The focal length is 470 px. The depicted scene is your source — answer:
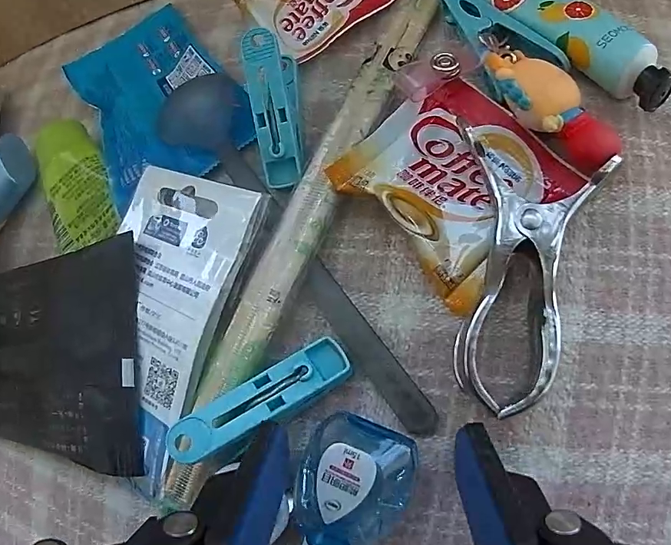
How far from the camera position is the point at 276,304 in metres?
0.134

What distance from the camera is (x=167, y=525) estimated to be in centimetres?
7.3

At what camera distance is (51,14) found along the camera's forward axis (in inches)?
9.15

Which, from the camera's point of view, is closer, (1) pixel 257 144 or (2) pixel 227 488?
(2) pixel 227 488

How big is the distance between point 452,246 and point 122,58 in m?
0.188

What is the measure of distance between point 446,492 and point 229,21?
0.209 m

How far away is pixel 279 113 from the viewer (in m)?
0.145

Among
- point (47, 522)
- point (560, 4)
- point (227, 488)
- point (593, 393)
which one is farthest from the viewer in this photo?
point (47, 522)

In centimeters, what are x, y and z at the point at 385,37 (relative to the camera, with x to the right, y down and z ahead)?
(1.7, -8.6, 15.6)

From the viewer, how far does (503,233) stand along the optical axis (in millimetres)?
115

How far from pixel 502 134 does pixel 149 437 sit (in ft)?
0.473

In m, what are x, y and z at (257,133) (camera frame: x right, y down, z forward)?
(-0.025, -0.045, 0.146)

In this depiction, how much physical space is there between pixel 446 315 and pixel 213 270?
68 mm

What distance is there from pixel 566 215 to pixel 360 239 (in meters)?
0.061

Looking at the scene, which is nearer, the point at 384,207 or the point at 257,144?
the point at 384,207

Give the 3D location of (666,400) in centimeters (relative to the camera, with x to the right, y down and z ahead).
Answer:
(9.1, 3.4, 10.4)

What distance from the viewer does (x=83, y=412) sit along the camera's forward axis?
13.6cm

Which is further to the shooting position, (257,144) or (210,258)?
(257,144)

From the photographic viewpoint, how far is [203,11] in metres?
0.203

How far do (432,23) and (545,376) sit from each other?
13.3 centimetres

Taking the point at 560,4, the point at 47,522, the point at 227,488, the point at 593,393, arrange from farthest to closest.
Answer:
the point at 47,522 → the point at 560,4 → the point at 593,393 → the point at 227,488

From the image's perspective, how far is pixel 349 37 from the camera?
16.9 centimetres

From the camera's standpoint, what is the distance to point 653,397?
0.345 ft
